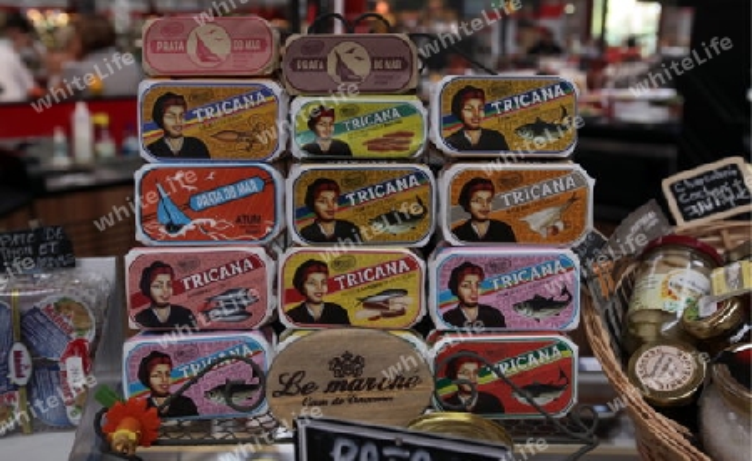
- What's the camera depth reading for the tin can lid seen at (462, 426)? (in millimeters) Tell me briefly.
- Looks like 830 millimeters.
- Tell me the distance from the camera to the yellow sardine tin seen at (515, 204). (in millimeters) Tell me briefly.
- About 931 millimeters.
- Distance, the yellow sardine tin seen at (515, 204) to the rectangular tin can seen at (201, 288)? (in millimeters) Tell me briefly.
- roughly 234 millimeters
- Distance of the spot at (370, 192) from the lens? (in millimeters) Tell me briefly.
- Depth: 933 millimeters.
- Compute the depth of the pink sardine tin seen at (505, 289) in camera coordinates. (in millimeters) Tell me briefly.
- Roughly 934 millimeters from the viewpoint.
- What's the camera's distance to the glass jar with lid seen at (667, 288)? (in millimeters) Answer in a sentence.
- Its depth is about 936 millimeters.
- Checking: how far is the rectangular tin can seen at (201, 288) from my camera right now? (in millimeters) Tell me briefly.
- About 935 millimeters.
